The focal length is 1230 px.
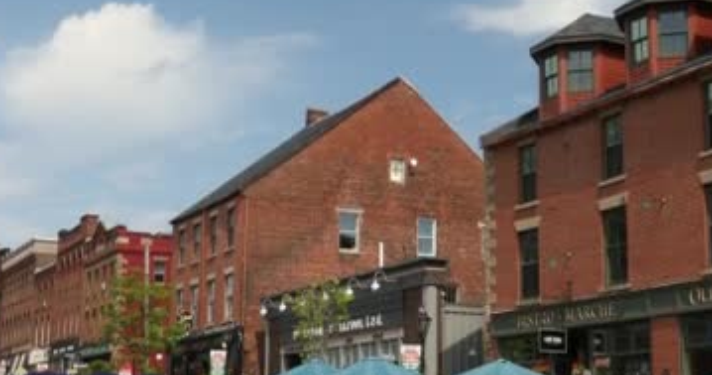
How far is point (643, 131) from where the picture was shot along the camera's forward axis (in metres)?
29.6

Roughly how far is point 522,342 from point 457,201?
902 inches

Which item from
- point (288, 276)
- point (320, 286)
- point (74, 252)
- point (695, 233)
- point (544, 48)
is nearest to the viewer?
point (695, 233)

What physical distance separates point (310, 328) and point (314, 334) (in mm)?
2281

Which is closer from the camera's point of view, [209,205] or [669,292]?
[669,292]

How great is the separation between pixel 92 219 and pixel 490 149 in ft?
156

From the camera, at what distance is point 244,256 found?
5211 centimetres

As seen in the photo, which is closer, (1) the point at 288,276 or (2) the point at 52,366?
(1) the point at 288,276

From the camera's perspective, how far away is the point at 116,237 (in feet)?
235

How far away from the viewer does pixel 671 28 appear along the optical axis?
30.2 metres

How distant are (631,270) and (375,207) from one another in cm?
2584

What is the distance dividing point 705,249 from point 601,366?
489 cm

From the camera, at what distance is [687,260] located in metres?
27.7

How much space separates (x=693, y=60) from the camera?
95.1 feet

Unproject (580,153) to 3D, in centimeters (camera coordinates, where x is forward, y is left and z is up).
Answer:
(3207, -590, 89)

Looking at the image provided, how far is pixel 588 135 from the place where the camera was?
31858mm

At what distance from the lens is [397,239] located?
54419mm

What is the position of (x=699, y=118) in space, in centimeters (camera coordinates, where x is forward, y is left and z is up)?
(2786, -791, 160)

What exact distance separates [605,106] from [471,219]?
24.9 meters

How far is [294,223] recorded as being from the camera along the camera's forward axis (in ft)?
175

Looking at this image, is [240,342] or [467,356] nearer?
[467,356]

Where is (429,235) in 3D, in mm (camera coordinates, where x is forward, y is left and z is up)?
(54777, -3272, -2125)

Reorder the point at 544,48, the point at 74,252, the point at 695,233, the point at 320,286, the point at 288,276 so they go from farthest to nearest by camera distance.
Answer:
1. the point at 74,252
2. the point at 288,276
3. the point at 320,286
4. the point at 544,48
5. the point at 695,233
